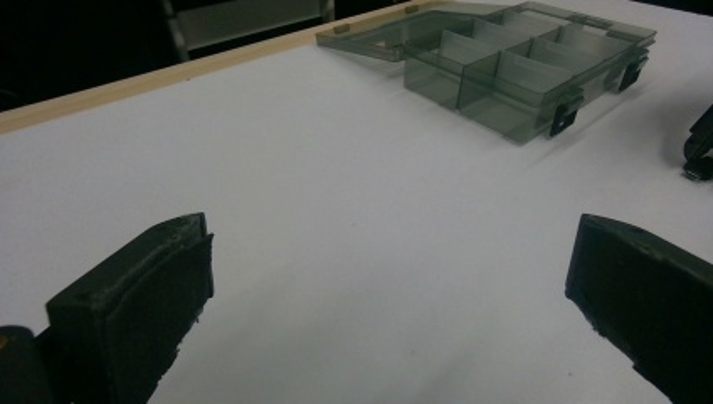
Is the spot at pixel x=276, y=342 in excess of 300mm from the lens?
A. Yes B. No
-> B
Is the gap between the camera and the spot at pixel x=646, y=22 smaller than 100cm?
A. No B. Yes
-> B
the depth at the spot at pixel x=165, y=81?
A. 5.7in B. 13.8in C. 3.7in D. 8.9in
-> B
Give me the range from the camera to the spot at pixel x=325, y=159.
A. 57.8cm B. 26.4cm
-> B
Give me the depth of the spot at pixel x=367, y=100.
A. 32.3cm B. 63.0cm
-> A
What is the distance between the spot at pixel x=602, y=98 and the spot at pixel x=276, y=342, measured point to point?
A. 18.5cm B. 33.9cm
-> B
